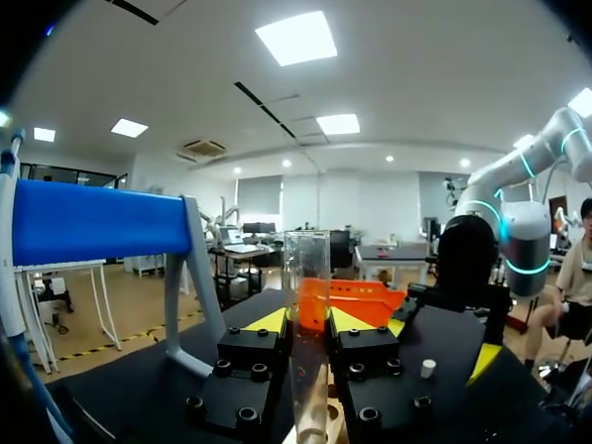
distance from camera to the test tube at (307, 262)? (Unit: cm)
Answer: 8.5 centimeters
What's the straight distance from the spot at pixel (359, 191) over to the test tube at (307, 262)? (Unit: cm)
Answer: 528.2 centimeters
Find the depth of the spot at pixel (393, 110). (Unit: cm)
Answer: 239.7 centimeters
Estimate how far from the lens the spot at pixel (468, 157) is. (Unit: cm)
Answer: 309.8 centimeters
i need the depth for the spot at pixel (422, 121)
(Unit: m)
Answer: 2.487 meters
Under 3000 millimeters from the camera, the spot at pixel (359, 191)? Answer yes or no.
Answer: no
